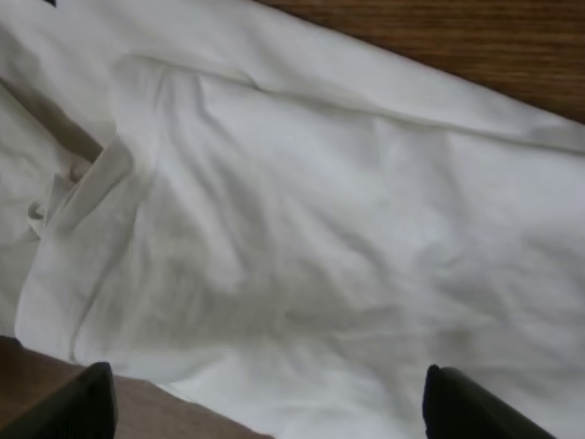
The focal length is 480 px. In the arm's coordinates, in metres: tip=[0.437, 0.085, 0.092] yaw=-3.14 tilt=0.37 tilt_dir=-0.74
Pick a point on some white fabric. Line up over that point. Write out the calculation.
White fabric: pixel (336, 222)
Spot straight below the gripper: (352, 256)
Offset right in the image ≈ -0.007 m
Offset up in the image ≈ 0.013 m
Image right, in the arm's axes = (cos(yaw), sin(yaw)) = (cos(-3.14), sin(-3.14)) = (-1.000, -0.002)
Image up, in the arm's axes = (-sin(yaw), cos(yaw)) = (0.002, -1.000)
Move = offset right × image right + offset up × image up = -0.007 × (-1.000, -0.002) + 0.013 × (0.002, -1.000) = (0.007, -0.013) m
New position = tip + move = (0.437, 0.085) + (0.007, -0.013) = (0.444, 0.072) m
Distance to move = √(0.007² + (-0.013)²) = 0.015 m
Lined up before moving (within 0.02 m)? 0.015 < 0.02, so yes
